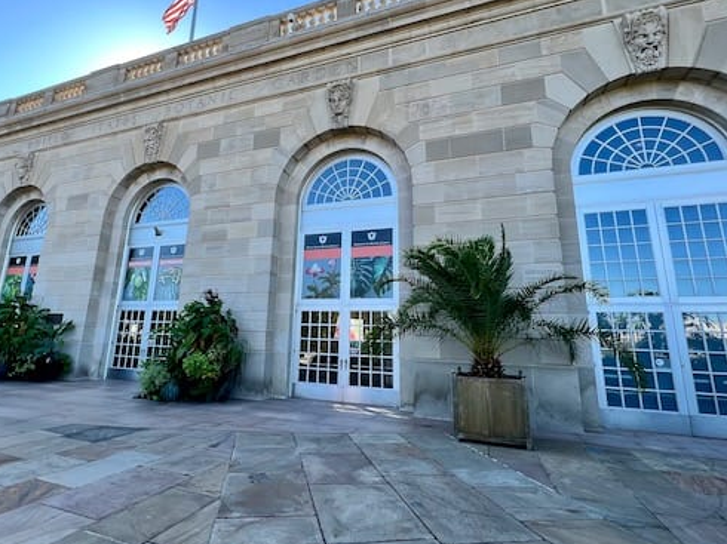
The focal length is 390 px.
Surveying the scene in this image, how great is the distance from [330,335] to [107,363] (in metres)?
6.03

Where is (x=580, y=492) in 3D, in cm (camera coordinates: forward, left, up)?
(363, -184, -189)

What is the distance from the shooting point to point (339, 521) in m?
2.71

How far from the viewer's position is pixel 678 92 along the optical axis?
6960 millimetres

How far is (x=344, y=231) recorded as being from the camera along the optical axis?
8.28 meters

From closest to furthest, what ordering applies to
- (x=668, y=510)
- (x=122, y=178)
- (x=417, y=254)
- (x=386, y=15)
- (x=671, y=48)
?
(x=668, y=510) → (x=417, y=254) → (x=671, y=48) → (x=386, y=15) → (x=122, y=178)

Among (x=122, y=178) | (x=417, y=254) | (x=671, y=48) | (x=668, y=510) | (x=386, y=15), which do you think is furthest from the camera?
(x=122, y=178)

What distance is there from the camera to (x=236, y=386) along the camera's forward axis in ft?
25.4

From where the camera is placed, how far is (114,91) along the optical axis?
32.5 feet

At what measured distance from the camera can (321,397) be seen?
305 inches

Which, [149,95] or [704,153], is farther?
[149,95]

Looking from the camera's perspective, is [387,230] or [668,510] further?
[387,230]

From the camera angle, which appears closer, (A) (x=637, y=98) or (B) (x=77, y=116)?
(A) (x=637, y=98)

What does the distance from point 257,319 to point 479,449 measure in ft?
15.9

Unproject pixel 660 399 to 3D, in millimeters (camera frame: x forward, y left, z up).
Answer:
(6436, -4428, -1902)

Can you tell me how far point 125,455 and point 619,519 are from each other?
4343 mm

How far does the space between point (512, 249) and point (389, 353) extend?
2910 mm

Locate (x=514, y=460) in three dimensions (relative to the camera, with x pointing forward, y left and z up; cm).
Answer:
(449, -160, -203)

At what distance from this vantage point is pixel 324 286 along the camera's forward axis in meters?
8.21

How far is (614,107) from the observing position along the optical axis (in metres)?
7.18

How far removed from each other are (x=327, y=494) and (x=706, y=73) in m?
8.38

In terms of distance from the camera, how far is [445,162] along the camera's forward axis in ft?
24.2

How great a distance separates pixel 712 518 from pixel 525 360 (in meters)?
3.15
